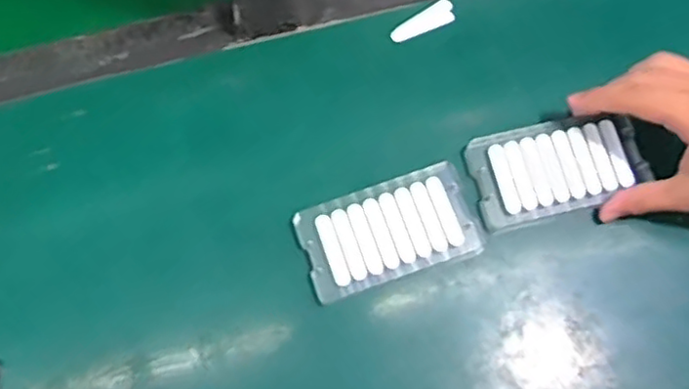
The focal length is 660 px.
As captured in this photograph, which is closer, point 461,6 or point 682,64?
point 682,64

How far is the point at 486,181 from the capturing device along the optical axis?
0.478 m

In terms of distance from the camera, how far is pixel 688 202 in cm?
44.1

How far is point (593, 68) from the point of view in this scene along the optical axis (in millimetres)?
602

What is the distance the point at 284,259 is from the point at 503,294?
0.517ft

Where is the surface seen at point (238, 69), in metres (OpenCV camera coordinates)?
(-0.082, -0.096, 0.513)

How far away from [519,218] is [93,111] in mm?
328

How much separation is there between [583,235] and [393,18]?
22.0cm

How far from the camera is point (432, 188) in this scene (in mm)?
474

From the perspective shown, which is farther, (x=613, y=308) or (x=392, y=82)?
(x=392, y=82)

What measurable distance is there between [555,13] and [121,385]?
447mm

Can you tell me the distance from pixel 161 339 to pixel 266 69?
0.215m

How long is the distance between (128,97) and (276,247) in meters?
0.163

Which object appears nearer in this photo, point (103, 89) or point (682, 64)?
point (682, 64)

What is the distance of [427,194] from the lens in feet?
1.549

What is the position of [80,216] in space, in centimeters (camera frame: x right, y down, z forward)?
(-19.4, 1.6, 48.6)

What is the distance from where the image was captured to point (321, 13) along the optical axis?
526 mm

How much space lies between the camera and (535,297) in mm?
459

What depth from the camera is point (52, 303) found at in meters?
0.468

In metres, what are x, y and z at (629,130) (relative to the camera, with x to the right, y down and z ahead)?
(0.209, -0.047, 0.485)

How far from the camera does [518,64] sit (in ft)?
1.775
